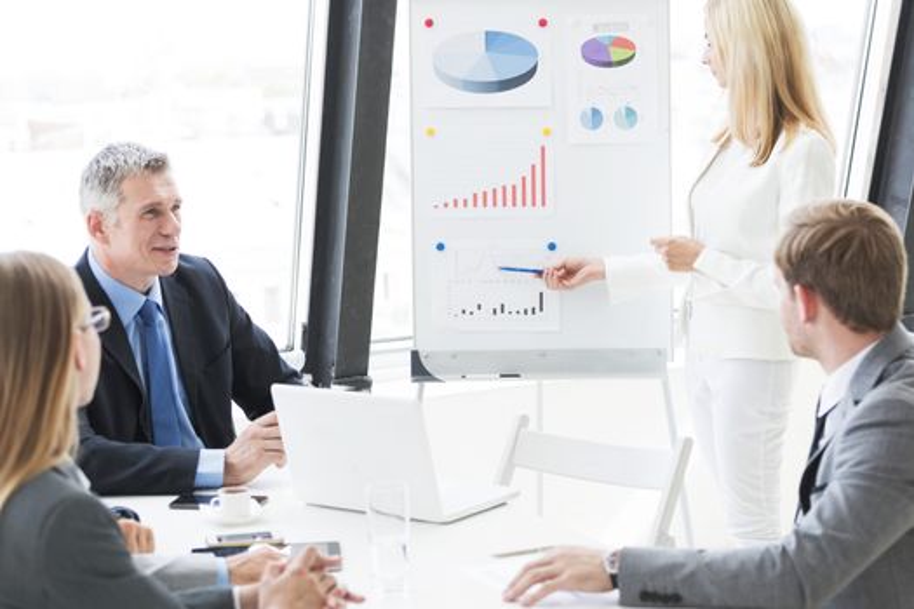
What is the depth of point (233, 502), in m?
2.453
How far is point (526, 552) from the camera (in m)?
2.236
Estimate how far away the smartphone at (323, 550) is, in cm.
226.8
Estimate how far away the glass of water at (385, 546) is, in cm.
207.6
